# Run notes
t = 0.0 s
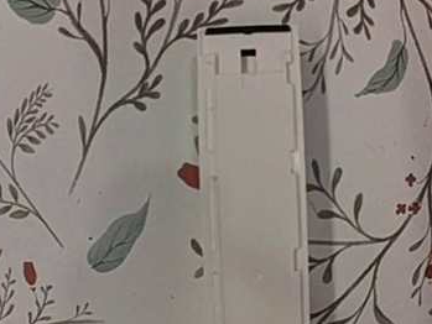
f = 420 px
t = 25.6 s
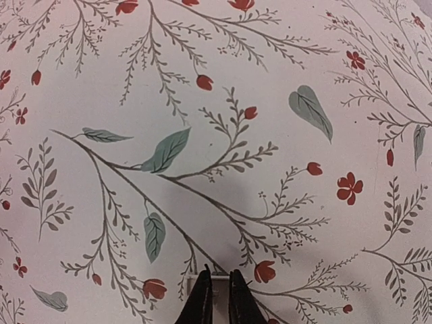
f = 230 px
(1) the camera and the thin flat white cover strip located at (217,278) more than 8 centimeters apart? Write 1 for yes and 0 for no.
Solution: 1
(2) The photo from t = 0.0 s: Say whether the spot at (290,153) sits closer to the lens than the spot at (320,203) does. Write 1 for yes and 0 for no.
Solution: 1
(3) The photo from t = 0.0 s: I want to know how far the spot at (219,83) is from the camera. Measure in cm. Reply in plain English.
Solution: It's roughly 11.5 centimeters from the lens.
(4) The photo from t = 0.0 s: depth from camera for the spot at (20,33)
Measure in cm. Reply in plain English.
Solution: That's 15.0 centimeters.
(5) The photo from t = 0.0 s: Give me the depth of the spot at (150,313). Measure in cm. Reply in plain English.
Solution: Depth: 13.5 centimeters.
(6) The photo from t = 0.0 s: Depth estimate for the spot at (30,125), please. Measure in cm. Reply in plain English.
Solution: Looks like 14.5 centimeters.
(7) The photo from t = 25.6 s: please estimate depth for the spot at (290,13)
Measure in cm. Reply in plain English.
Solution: Close to 12.1 centimeters.
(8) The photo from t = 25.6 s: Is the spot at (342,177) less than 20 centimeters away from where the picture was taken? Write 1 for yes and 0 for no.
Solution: 1
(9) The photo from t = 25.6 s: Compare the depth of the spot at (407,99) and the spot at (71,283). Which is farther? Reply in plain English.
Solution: the spot at (407,99)
